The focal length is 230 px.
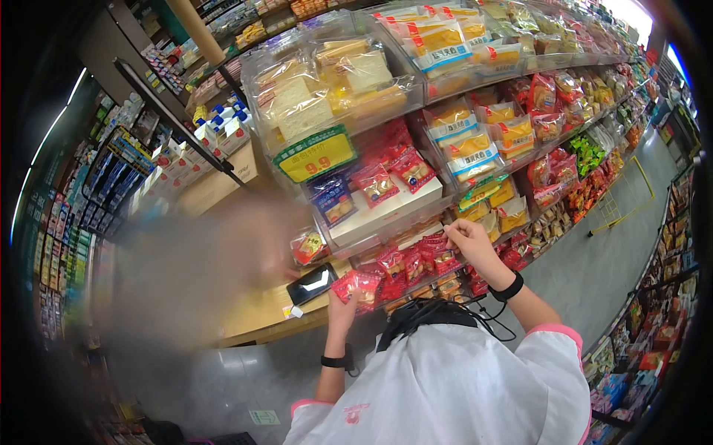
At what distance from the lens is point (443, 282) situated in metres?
0.71

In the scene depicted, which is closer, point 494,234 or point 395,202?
point 395,202

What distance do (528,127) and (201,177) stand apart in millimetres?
980

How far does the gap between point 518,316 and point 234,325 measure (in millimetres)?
824

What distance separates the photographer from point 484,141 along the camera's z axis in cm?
44.3

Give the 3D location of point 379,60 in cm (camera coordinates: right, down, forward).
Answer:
(3.9, -30.4, 38.8)

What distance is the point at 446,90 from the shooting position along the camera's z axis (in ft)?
1.22

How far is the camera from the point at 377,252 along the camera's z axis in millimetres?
632

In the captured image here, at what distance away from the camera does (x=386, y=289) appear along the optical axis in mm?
642

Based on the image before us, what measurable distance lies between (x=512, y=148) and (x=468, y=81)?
20.1 centimetres

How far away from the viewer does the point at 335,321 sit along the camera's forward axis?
448 millimetres

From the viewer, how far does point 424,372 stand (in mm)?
240

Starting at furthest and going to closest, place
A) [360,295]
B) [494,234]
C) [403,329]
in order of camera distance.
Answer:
[494,234]
[360,295]
[403,329]

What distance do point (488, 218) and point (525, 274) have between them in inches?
45.57

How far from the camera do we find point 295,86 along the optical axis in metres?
0.38

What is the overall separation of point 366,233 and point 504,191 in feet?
1.51

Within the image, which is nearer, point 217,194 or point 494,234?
point 217,194

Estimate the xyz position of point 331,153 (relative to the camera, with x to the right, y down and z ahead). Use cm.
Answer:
(-5.1, -10.6, 40.9)

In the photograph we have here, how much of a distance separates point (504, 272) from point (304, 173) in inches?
15.83

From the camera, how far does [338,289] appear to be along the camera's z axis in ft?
1.75

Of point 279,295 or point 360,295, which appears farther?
point 279,295

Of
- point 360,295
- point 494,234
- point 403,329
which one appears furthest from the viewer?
point 494,234

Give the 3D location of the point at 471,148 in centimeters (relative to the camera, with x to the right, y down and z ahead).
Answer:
(24.7, -13.9, 44.9)
